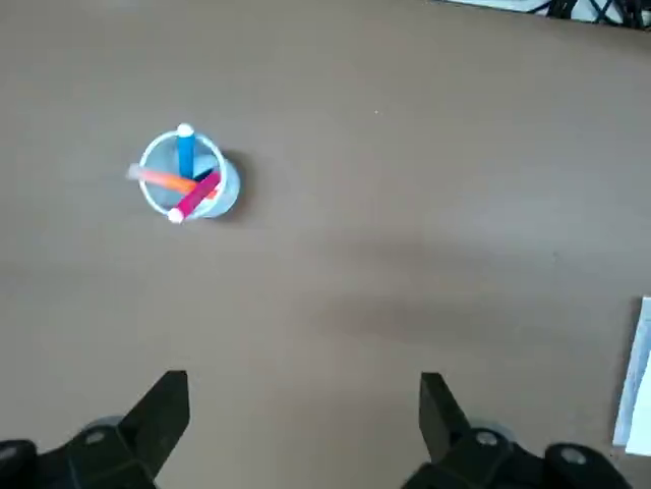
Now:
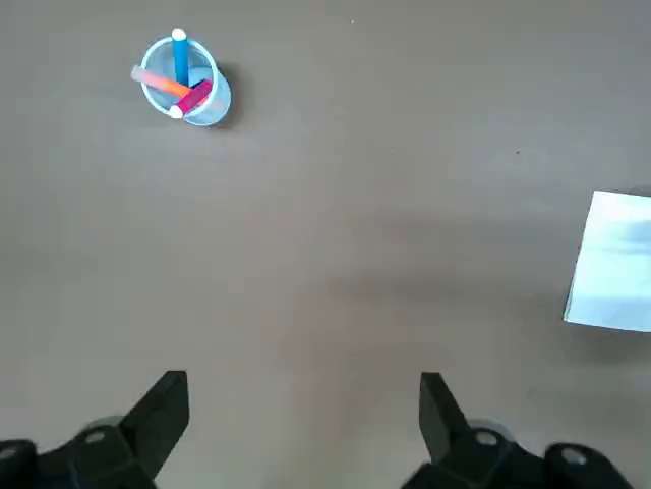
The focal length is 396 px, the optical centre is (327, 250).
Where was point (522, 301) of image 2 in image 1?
[565, 414]
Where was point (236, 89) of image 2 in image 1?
[245, 178]
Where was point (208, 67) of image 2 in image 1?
[215, 158]
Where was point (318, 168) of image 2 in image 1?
[334, 264]
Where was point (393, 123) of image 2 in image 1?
[418, 217]
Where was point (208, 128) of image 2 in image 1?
[212, 220]
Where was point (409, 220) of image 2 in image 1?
[435, 322]
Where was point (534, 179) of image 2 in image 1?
[575, 278]
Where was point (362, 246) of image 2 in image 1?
[382, 350]
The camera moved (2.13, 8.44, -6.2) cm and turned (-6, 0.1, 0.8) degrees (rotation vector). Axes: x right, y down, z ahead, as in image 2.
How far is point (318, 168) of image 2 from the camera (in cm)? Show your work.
In image 1: (334, 264)
Lens distortion: small
With the camera's turn undone = (334, 264) rotated by (6, -0.1, -0.8) degrees = (333, 222)
Parallax in y = 222 - 168 = 54 px
Pixels from centre = 222 - 250 = -28 px
Depth = (focal length · move down - pixels from centre · move ahead) / parallax = (396 · 8.44 - (-28) · (-6.2)) / 54 = (3342.24 - 173.6) / 54 = 3168.64 / 54 = 58.7 cm
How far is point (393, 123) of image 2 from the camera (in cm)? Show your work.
In image 1: (418, 217)
Lens distortion: small
With the camera's turn undone = (418, 217) rotated by (6, -0.1, -0.8) degrees = (418, 173)
Parallax in y = 173 - 123 = 50 px
Pixels from centre = 173 - 250 = -77 px
Depth = (focal length · move down - pixels from centre · move ahead) / parallax = (396 · 8.44 - (-77) · (-6.2)) / 50 = (3342.24 - 477.4) / 50 = 2864.84 / 50 = 57.3 cm
